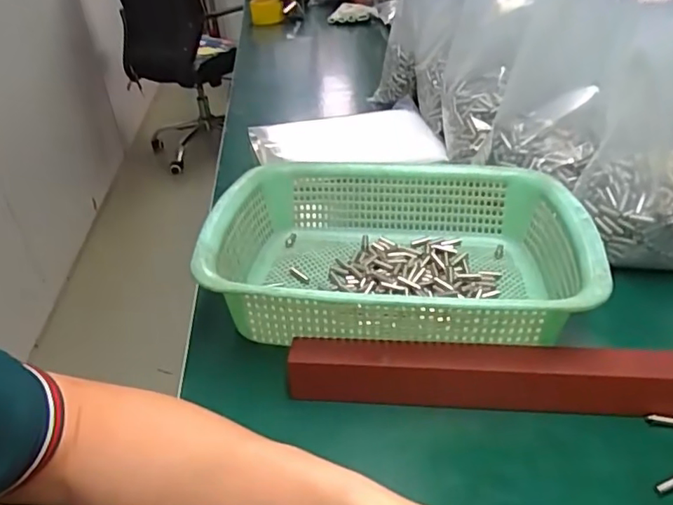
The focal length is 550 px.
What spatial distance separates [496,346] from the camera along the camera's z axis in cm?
38.6

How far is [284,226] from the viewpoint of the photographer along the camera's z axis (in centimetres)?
56.1

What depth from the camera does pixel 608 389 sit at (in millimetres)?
367

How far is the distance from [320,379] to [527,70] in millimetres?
399

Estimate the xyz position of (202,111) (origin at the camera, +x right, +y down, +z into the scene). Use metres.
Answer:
(-0.621, -0.654, 2.578)

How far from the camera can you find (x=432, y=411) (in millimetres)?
388

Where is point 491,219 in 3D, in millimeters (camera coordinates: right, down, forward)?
(153, -32, 550)

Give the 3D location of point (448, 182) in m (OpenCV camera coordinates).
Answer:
(0.109, -0.069, 0.540)

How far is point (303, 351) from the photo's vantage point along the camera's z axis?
15.39 inches

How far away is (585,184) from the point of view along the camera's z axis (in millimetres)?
514

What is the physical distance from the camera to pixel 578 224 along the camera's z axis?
1.424 feet

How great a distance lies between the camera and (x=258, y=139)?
0.797m

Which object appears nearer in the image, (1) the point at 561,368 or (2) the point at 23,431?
(2) the point at 23,431

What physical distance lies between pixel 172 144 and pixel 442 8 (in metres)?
2.136

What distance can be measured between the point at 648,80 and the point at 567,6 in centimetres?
11.1

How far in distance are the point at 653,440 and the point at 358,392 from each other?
0.194m

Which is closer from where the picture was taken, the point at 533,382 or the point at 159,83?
the point at 533,382

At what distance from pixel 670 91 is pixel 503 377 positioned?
0.370 m

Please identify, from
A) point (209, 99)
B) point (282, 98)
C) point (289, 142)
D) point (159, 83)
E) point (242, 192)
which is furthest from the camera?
point (209, 99)

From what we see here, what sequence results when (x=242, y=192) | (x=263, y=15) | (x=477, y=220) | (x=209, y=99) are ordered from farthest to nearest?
(x=209, y=99) → (x=263, y=15) → (x=477, y=220) → (x=242, y=192)

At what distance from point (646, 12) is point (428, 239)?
298 millimetres

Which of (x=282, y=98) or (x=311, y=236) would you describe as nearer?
(x=311, y=236)

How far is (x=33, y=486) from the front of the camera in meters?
0.313
